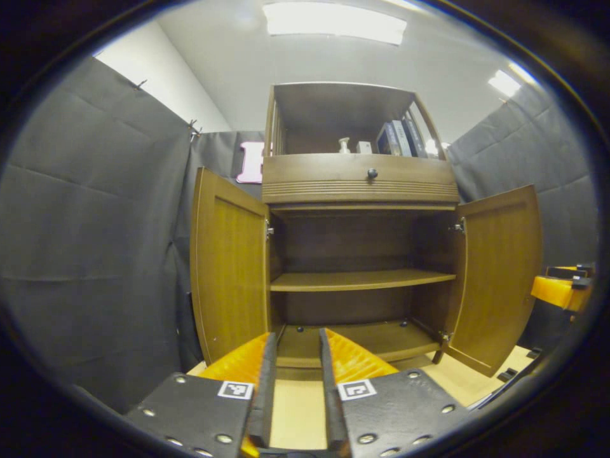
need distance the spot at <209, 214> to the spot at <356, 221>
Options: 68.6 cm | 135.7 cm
68.6 cm
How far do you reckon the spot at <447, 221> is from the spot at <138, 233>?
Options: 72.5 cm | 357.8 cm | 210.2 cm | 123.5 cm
123.5 cm
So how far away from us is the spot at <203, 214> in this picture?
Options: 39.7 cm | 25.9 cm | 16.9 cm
25.9 cm
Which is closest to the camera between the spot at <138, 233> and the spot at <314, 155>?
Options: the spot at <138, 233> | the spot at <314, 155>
the spot at <314, 155>
